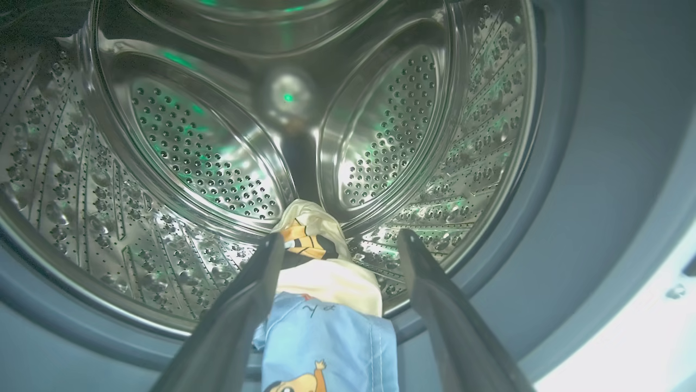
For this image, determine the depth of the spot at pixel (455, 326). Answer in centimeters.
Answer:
6.4 cm.
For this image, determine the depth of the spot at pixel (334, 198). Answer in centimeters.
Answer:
47.7 cm.
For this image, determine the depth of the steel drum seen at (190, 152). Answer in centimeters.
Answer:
41.3 cm.
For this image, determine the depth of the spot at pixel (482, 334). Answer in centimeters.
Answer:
6.2 cm.
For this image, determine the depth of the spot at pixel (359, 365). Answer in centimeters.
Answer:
16.1 cm.
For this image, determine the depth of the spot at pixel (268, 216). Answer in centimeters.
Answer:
48.0 cm.
